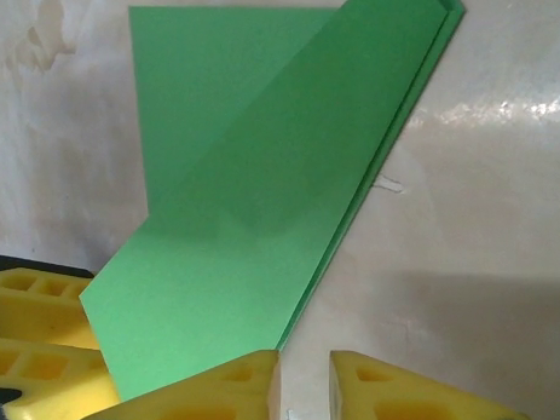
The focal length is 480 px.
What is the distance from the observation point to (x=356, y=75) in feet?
0.29

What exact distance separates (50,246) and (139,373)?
0.484 ft

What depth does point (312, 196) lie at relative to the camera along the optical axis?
10.3cm

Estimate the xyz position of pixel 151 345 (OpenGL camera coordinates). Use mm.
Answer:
(-32, -34, -124)

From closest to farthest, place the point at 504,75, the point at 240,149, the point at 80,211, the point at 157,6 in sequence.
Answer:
the point at 504,75 → the point at 240,149 → the point at 157,6 → the point at 80,211

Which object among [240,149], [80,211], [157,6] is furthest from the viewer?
[80,211]

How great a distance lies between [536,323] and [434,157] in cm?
3.5

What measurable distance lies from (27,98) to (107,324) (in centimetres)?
15.3

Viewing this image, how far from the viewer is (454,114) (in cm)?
8.5

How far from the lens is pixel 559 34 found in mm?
70

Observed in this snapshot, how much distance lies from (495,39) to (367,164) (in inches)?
1.30

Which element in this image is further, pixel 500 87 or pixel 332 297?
pixel 332 297

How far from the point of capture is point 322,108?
0.309 ft

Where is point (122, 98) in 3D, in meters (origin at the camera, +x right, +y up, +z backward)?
(-0.055, 0.039, -0.166)

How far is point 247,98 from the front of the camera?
0.399 ft

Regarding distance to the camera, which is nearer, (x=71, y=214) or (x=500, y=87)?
(x=500, y=87)

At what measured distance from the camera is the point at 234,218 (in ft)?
0.35

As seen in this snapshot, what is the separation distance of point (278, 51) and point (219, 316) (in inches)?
2.57

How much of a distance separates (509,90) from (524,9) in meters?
0.01

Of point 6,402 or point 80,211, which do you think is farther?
point 80,211

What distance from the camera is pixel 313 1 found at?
0.10 m

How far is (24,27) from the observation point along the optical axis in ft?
0.70

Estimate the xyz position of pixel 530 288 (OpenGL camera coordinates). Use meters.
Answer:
(0.044, -0.014, -0.082)
